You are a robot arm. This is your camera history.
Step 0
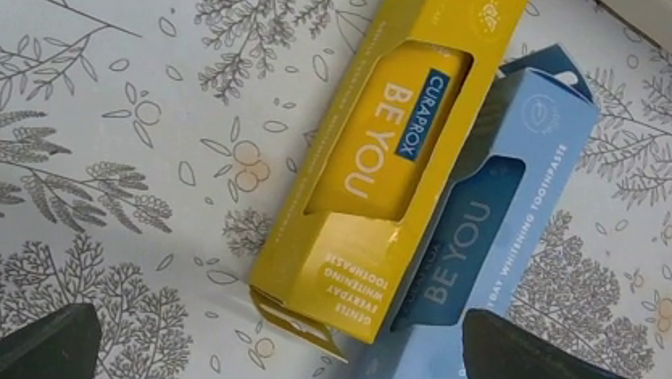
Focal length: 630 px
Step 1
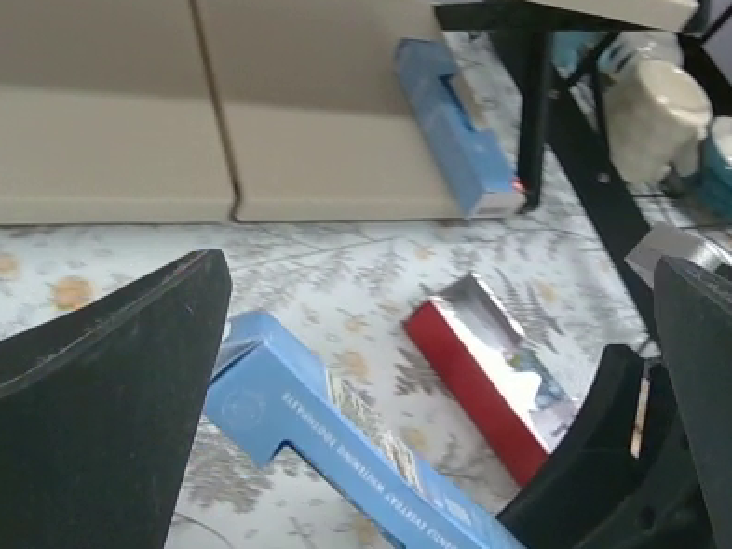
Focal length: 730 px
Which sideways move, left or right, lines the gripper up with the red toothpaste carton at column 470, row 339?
Right
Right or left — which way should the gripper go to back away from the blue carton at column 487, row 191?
Left
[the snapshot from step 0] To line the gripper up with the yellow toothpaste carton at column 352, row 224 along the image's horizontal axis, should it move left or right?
Right
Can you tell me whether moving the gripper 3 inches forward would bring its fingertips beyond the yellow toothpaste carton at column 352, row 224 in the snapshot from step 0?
Yes
